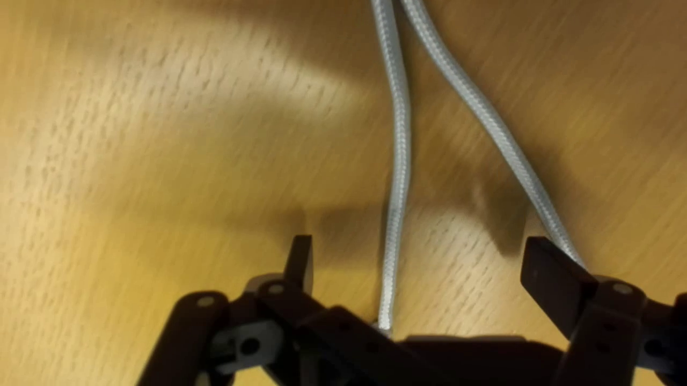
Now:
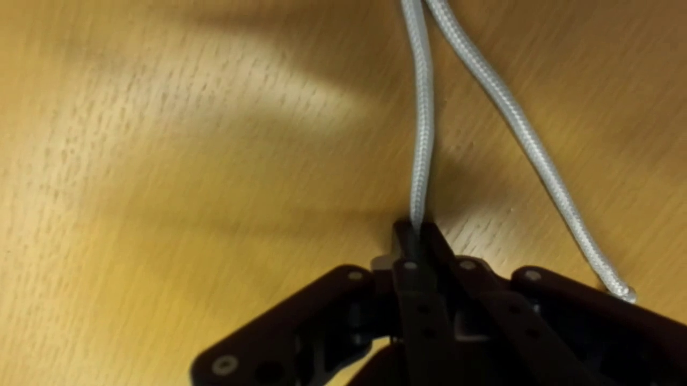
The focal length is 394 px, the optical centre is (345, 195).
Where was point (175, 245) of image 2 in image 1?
[173, 240]
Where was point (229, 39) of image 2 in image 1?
[224, 28]
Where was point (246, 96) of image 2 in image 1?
[241, 86]
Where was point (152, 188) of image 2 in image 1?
[148, 182]
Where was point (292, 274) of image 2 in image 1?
hidden
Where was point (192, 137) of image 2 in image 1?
[187, 129]
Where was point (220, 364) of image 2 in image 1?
on the gripper
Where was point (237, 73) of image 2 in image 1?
[232, 62]
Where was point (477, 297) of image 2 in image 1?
on the gripper
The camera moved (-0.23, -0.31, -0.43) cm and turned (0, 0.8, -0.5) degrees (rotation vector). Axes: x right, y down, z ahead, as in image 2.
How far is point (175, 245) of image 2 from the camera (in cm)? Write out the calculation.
In image 1: (173, 240)
Lens distortion: small
With the camera's turn undone = (173, 240) rotated by (0, -0.8, 0.5) degrees = (166, 239)
Parallax in x = 166 - 175 = -9 px, too small to triangulate
Depth ≈ 17.6 cm
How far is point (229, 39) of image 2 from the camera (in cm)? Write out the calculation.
In image 1: (224, 28)
Lens distortion: small
With the camera's turn undone = (224, 28) rotated by (0, -0.8, 0.5) degrees = (219, 26)
Parallax in y = 26 - 39 = -13 px
Pixels from centre = 26 - 195 = -169 px
Depth = (focal length · move down - pixels from centre · move ahead) / parallax = (394 · (-0.31) - (-169) · (-0.43)) / (-13) = (-122.14 - 72.67) / (-13) = -194.81 / (-13) = 15.0 cm
